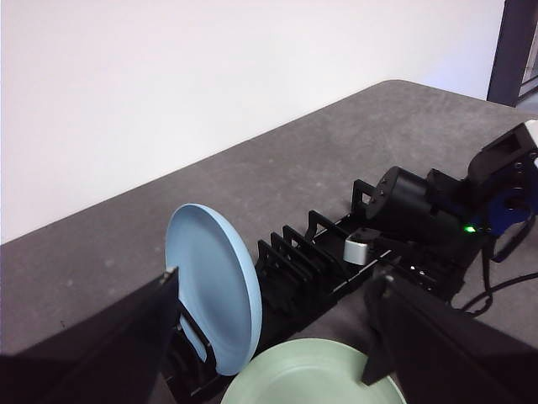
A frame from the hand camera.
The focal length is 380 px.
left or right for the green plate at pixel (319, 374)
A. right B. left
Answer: A
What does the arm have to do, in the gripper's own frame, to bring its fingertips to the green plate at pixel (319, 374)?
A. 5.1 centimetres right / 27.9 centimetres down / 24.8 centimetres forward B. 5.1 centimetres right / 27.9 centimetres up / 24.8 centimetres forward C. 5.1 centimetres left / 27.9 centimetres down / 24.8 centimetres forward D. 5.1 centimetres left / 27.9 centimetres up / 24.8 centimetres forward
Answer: A
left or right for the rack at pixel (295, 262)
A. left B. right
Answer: B
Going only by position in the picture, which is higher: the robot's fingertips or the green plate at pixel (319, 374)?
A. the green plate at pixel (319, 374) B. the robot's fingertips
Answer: B
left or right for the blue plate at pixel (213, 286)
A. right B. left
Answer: B
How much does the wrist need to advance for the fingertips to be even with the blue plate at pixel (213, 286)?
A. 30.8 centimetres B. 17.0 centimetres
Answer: A
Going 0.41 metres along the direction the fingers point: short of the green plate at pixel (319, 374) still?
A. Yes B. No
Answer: B
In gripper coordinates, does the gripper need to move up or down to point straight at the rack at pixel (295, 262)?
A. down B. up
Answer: A
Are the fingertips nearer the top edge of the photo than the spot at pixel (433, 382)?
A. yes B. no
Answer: A
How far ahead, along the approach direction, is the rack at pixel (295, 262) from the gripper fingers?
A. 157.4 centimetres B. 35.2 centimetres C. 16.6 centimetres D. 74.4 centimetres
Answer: B
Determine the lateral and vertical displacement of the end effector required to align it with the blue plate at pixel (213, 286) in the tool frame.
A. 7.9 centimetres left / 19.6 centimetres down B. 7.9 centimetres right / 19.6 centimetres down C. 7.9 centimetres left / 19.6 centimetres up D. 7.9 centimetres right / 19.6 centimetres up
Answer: A
